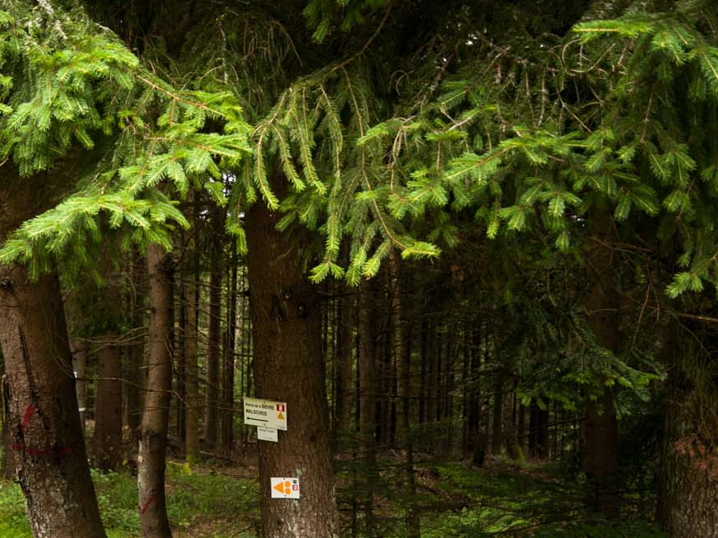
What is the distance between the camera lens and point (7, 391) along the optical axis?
631 cm

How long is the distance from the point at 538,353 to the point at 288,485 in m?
2.16

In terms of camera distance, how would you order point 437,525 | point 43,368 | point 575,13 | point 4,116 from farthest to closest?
point 437,525
point 43,368
point 575,13
point 4,116

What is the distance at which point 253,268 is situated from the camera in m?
5.88

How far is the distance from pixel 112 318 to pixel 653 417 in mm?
6254

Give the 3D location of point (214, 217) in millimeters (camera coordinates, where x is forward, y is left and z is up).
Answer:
(7162, 1309, 441)

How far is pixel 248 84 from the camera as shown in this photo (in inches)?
187

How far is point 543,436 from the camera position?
42.1ft

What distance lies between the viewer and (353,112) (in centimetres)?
476

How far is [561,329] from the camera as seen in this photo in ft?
21.0

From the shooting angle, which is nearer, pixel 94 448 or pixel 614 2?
pixel 614 2

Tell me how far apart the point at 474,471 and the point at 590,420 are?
190 centimetres

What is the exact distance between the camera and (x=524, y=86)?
4434 millimetres

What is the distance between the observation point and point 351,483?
22.9ft

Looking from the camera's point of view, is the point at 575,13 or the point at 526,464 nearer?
the point at 575,13

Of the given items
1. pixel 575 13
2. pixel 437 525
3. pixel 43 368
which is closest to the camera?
pixel 575 13

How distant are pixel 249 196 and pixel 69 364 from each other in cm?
353

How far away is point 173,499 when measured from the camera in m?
13.9

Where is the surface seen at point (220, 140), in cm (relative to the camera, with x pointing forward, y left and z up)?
(374, 65, 58)

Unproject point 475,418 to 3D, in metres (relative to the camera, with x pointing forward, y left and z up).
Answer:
(8.58, -1.21, -1.61)

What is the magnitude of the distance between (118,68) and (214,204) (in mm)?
2389

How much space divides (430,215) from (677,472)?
381cm

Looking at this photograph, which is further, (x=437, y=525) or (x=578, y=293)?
(x=437, y=525)
